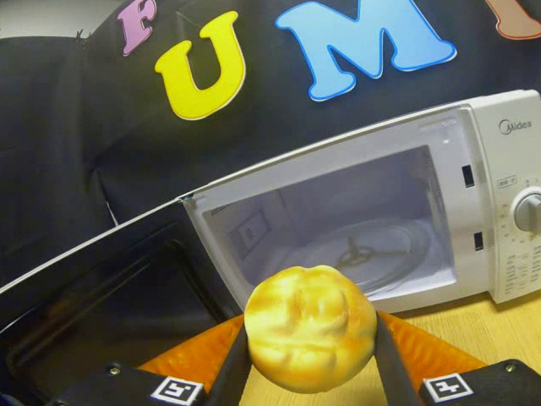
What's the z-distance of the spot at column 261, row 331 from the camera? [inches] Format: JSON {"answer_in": 4.5}
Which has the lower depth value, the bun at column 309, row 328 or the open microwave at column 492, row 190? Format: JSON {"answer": "bun"}
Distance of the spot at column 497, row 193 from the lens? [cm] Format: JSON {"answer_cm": 16.5}
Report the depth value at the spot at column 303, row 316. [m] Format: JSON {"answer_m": 0.113}
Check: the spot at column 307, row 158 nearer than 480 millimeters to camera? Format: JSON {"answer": true}
